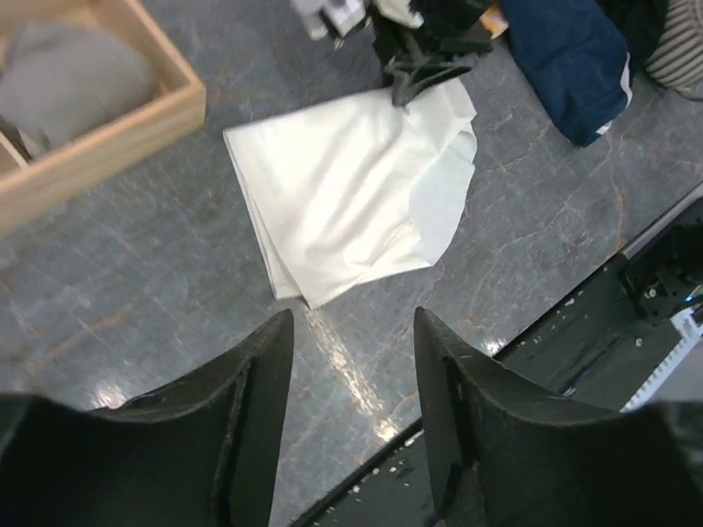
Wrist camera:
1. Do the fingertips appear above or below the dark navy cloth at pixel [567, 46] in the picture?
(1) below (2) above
1
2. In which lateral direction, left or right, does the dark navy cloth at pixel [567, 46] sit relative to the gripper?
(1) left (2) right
2
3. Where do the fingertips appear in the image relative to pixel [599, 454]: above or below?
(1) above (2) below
1
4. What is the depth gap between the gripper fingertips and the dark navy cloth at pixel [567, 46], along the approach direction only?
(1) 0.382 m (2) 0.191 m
1
